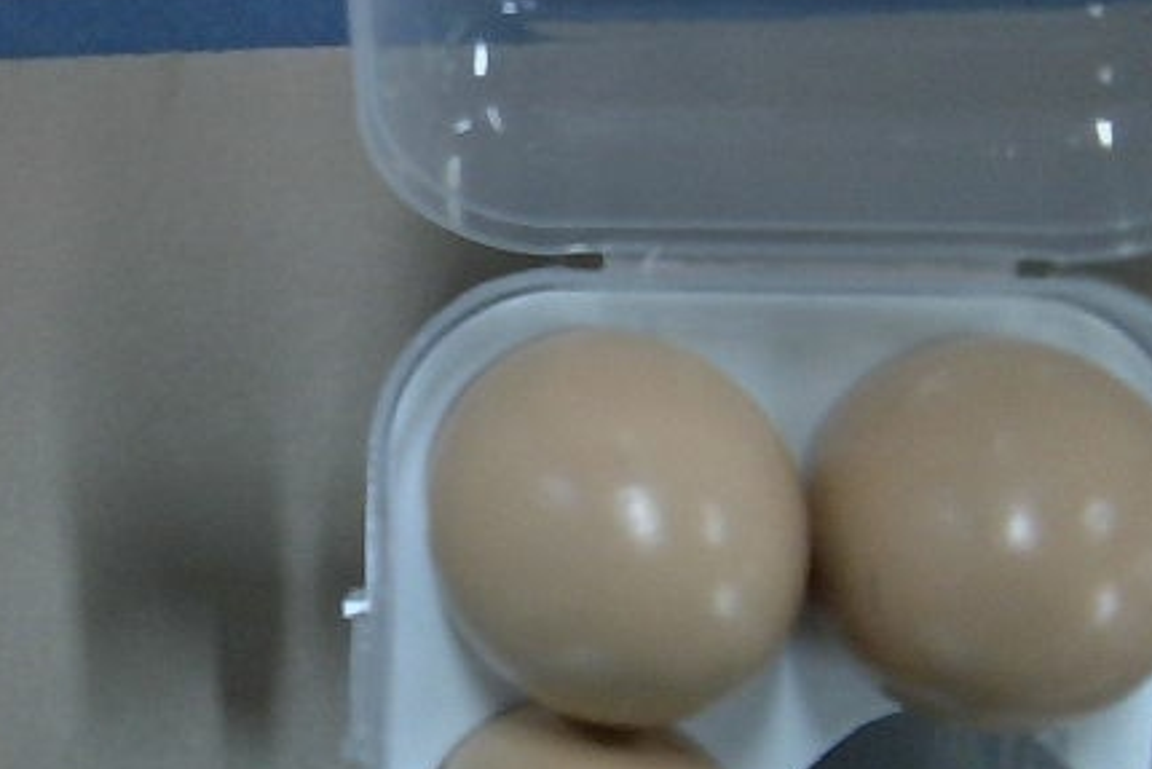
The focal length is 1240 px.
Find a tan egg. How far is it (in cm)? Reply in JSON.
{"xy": [617, 497], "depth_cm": 12.4}
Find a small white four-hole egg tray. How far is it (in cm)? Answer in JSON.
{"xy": [788, 336], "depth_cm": 14.3}
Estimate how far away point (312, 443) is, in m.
0.188
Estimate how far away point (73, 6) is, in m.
0.181
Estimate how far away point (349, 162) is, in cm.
18.2
